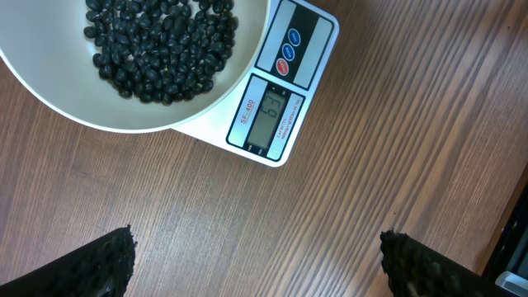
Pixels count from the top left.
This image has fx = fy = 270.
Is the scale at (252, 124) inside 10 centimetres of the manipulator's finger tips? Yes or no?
No
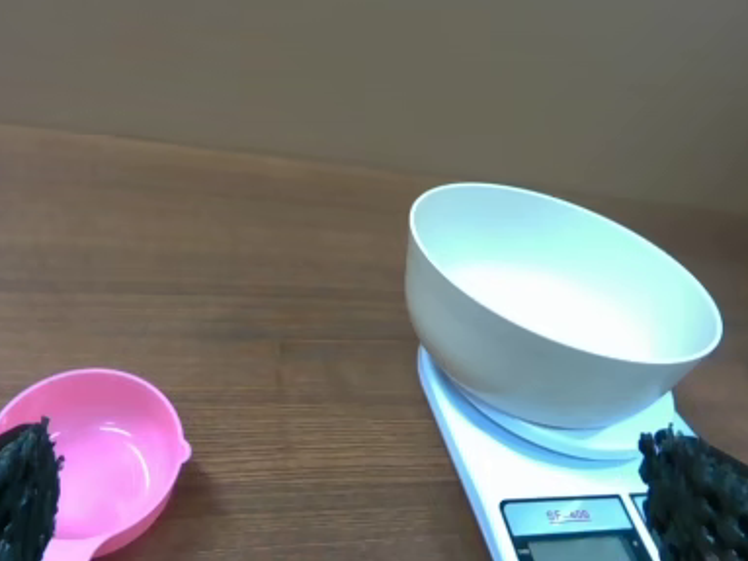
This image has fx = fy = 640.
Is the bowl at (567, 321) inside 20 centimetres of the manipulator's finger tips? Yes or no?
No
